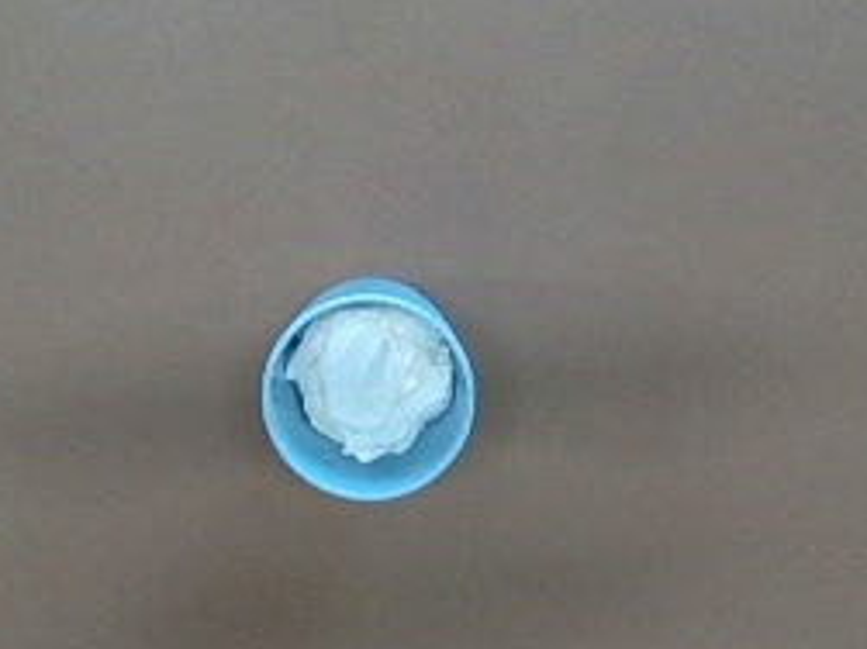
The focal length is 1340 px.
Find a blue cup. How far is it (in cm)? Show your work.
Position in the image: (367, 481)
Edges: (295, 319), (444, 468)
Span in pixels = √((444 - 295)² + (468 - 319)²) = 211 px
True span ≈ 8.5 cm
Depth = focal length × true span / span in pixels = 1340 × 8.5 / 211 = 54.0 cm
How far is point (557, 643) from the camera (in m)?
0.642
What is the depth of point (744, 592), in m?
0.636
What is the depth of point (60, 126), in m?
0.564
